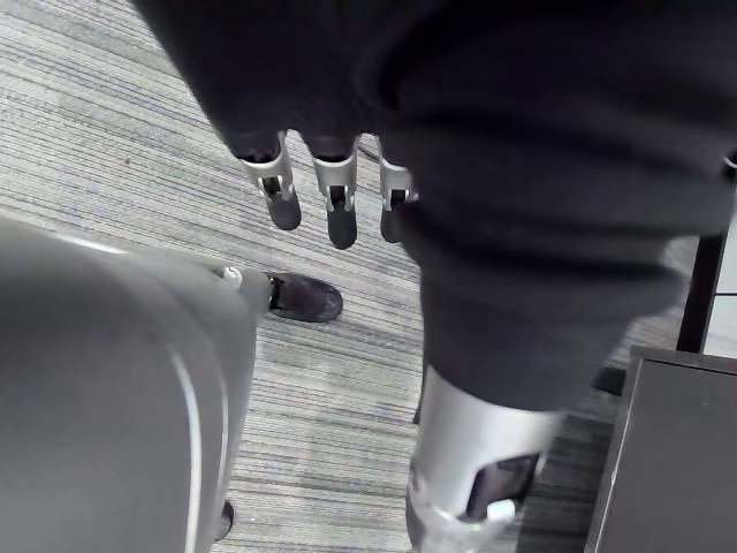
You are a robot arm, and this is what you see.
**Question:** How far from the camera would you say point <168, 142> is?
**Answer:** Around 0.465 meters

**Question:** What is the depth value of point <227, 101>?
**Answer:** Around 0.082 meters

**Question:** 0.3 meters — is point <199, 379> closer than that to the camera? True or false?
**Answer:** True

